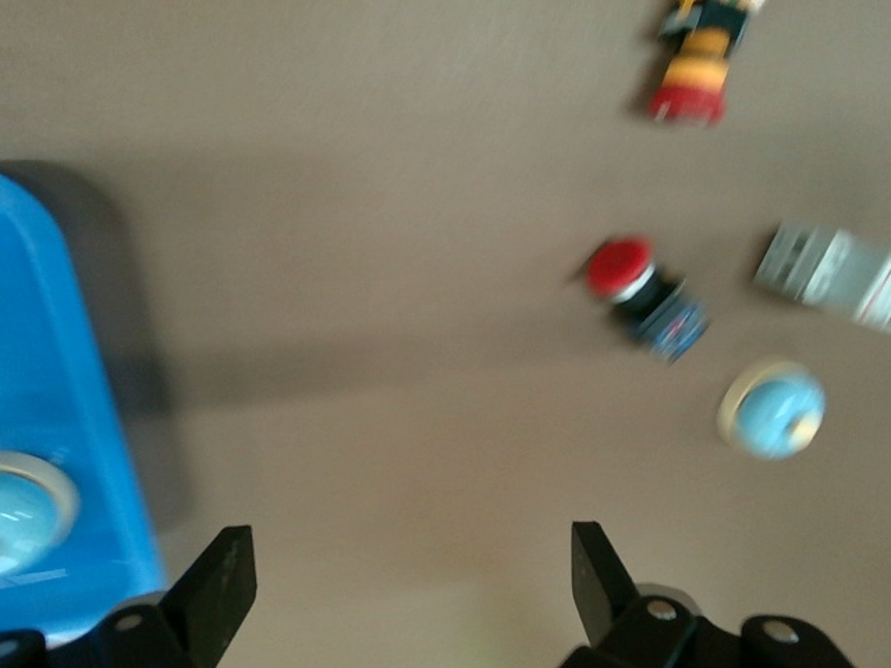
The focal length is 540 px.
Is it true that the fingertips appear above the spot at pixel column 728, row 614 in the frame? Yes
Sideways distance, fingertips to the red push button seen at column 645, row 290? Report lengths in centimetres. Right: 12.5 centimetres
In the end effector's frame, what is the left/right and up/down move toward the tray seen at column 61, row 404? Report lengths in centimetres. Left: 19.1 centimetres / up: 1.0 centimetres
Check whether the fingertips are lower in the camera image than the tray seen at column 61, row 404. Yes
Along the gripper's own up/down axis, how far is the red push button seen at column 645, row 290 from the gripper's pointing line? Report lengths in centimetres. Up: 6.9 centimetres
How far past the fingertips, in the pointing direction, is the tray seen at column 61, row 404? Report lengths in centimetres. About 12.0 centimetres
